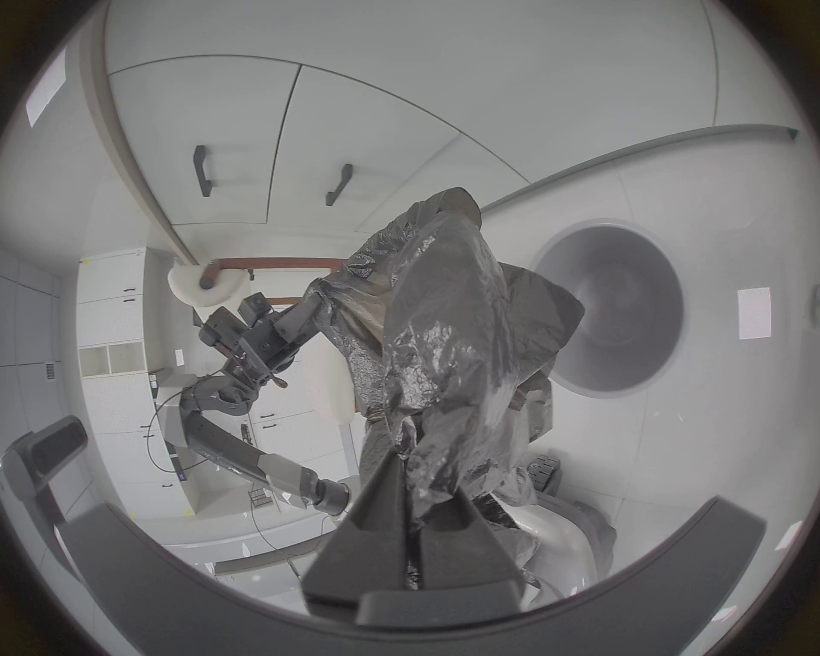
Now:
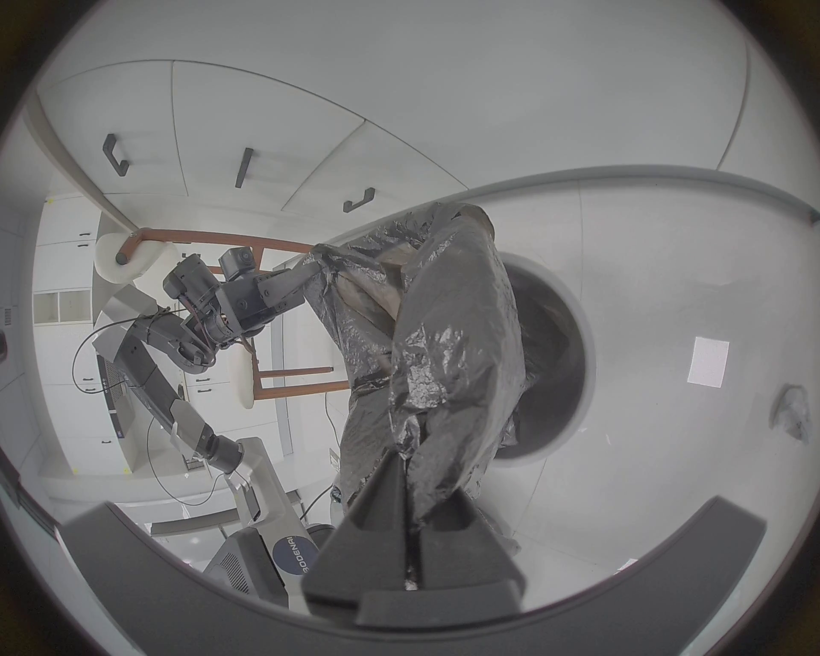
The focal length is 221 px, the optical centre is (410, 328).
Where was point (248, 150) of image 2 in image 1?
[348, 166]
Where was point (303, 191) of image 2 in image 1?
[383, 207]
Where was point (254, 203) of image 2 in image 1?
[331, 226]
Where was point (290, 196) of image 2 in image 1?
[369, 214]
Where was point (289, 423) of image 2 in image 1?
[356, 450]
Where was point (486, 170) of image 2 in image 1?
[547, 165]
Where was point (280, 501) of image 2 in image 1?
hidden
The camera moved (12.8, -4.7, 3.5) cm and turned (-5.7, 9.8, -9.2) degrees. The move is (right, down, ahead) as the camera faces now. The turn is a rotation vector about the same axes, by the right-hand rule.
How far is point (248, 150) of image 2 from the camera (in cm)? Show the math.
Same point in image 1: (348, 166)
Lens distortion: too large to triangulate
Depth by eye: about 21.7 cm
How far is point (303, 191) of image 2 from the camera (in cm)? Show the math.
Same point in image 1: (383, 207)
Lens distortion: too large to triangulate
Depth by eye: about 37.2 cm
